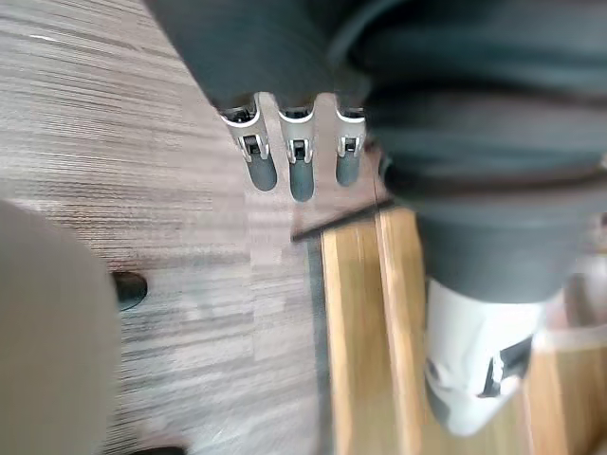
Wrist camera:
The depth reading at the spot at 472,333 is 65mm.
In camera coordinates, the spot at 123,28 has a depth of 540mm.
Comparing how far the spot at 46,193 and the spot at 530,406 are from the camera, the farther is the spot at 46,193.
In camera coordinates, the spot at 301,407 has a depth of 603mm.
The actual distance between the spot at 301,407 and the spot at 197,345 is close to 259mm.
